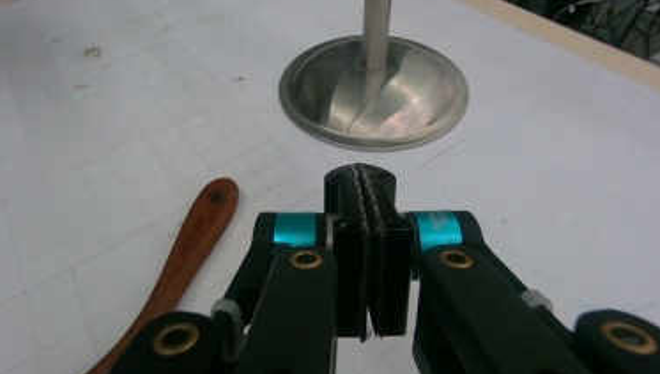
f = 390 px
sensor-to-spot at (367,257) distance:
3.0 inches
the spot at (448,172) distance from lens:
9.8 inches
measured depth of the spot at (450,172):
9.8 inches
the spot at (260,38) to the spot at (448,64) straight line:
6.9 inches
